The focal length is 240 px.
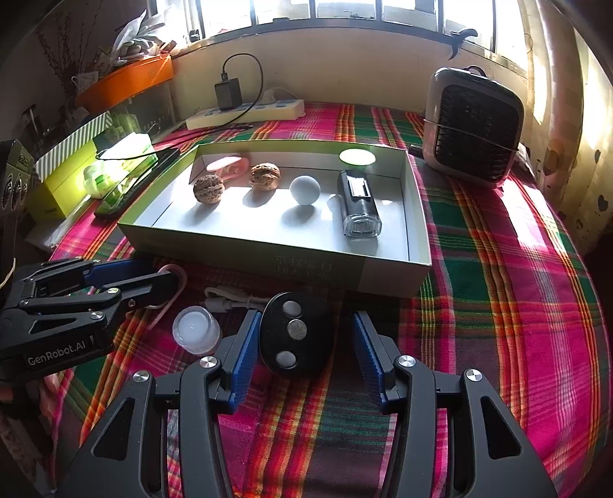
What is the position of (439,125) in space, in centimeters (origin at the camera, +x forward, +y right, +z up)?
(19.4, 14.4, 14.1)

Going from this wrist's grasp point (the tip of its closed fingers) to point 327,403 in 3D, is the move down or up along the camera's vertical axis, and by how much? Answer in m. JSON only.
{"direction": "down", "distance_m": 0.040}

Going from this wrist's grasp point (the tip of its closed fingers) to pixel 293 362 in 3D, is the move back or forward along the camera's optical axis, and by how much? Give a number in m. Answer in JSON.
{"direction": "back", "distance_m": 0.027}

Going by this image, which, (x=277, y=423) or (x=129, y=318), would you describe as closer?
(x=277, y=423)

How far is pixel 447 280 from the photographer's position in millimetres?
145

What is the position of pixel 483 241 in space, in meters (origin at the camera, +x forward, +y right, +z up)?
(0.167, 0.161, 0.014)

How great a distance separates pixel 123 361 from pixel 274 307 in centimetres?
12.4

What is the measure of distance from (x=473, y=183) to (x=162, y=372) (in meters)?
0.351

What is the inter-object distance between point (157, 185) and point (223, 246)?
13.2 centimetres

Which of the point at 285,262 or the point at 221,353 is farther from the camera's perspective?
the point at 285,262

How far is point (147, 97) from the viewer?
0.372m

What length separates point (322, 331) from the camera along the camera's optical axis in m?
0.113

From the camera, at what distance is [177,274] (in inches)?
5.60

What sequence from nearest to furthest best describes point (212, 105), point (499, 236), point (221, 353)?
point (221, 353) → point (499, 236) → point (212, 105)

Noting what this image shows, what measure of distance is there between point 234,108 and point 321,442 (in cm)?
52.6

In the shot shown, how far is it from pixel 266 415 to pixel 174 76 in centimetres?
72.5

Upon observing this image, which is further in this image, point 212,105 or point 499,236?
point 212,105

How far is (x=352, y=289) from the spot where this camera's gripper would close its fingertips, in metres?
0.036

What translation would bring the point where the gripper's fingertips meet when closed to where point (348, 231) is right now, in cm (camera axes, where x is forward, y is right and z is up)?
(4.0, 3.1, 5.5)

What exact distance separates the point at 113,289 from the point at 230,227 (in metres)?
0.113

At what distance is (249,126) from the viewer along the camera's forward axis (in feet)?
1.197

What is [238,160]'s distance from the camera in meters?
0.231

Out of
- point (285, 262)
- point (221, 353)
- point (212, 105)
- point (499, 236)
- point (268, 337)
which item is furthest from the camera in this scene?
point (212, 105)

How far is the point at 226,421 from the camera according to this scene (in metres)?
0.099

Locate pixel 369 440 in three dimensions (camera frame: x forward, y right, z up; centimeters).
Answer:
(8.9, 3.3, -9.3)

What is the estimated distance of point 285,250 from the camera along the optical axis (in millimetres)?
129

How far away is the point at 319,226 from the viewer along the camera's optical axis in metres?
0.186
